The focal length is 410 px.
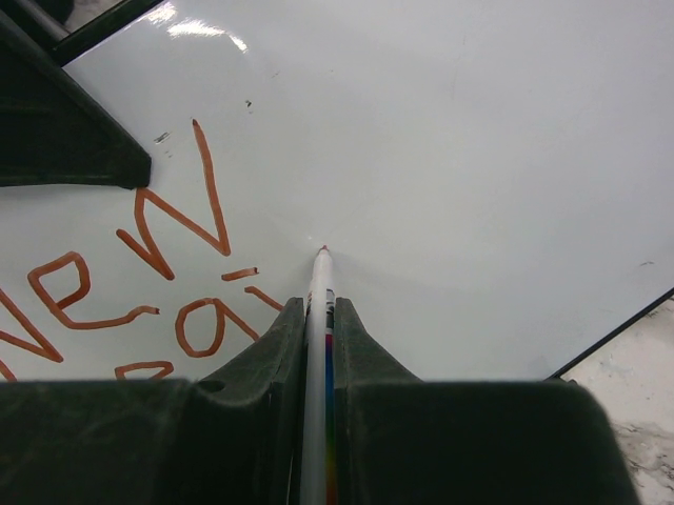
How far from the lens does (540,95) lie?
0.193 m

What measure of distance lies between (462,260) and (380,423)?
18.9cm

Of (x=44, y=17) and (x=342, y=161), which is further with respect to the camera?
(x=342, y=161)

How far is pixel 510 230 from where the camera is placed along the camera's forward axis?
0.716 ft

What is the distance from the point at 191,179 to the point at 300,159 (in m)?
0.044

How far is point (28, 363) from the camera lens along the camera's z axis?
0.557 ft

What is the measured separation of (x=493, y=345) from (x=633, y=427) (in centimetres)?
13.5

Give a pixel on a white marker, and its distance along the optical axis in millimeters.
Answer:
(319, 285), 155 millimeters

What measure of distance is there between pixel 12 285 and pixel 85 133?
0.233 ft

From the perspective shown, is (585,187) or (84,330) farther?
(585,187)

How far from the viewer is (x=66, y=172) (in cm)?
13.6

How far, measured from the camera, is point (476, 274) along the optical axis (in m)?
0.222

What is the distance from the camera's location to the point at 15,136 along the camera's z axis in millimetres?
124

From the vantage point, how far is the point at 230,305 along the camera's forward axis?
0.187m

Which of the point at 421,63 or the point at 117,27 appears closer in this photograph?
the point at 117,27

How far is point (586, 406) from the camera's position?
1.31 inches

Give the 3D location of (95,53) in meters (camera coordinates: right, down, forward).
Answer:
(-0.081, -0.067, 0.136)

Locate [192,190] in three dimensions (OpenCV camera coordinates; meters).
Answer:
(-0.058, -0.025, 0.163)
